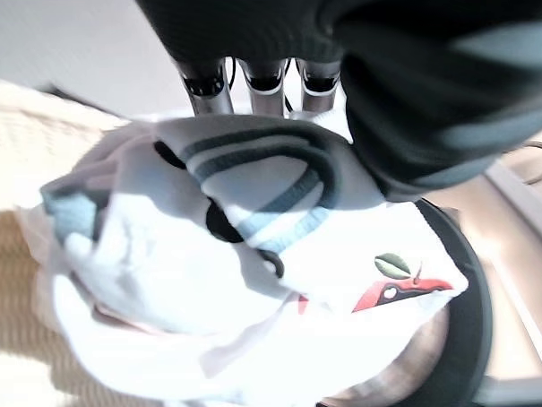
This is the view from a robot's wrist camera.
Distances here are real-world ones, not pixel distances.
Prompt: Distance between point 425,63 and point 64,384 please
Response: 27.7 cm

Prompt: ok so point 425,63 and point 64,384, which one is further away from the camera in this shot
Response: point 64,384

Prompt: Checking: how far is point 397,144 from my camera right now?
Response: 8.9 cm

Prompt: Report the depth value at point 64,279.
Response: 11.2 cm

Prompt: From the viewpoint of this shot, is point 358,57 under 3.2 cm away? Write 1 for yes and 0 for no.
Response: 0

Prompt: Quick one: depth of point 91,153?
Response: 12.4 cm

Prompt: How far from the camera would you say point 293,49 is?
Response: 8.8 cm

